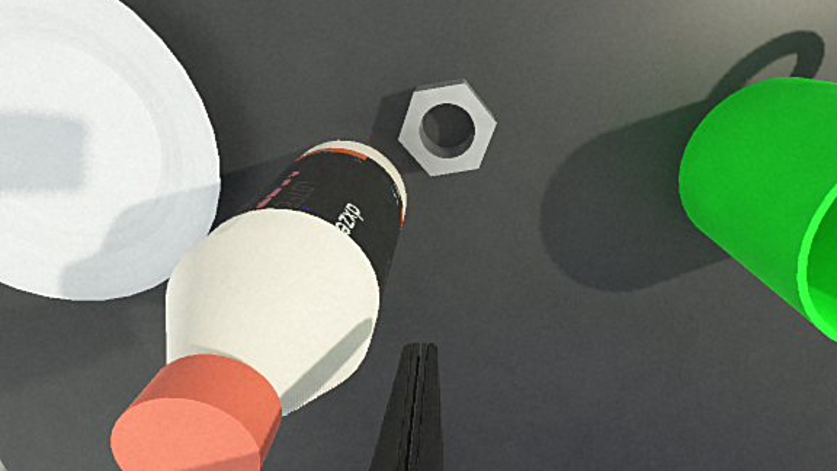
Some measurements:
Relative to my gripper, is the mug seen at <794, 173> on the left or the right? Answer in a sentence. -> Relative to the end effector, the mug seen at <794, 173> falls on the right.
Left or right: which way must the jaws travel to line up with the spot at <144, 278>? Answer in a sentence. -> Relative to the end effector, the spot at <144, 278> falls on the left.
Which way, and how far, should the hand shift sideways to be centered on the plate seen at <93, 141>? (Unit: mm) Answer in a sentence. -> Laterally, the plate seen at <93, 141> lies away from the gripper tips by 164 millimeters to the left.
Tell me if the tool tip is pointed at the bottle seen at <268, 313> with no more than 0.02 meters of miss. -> No
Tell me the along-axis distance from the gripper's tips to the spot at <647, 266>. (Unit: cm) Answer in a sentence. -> Moving straight along its axis, the tool tip reaches the level of the spot at <647, 266> after 12.6 centimeters.
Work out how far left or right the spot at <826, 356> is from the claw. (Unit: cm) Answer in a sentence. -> The lateral move that lines the hand up with the spot at <826, 356> is 23.3 centimeters to the right.
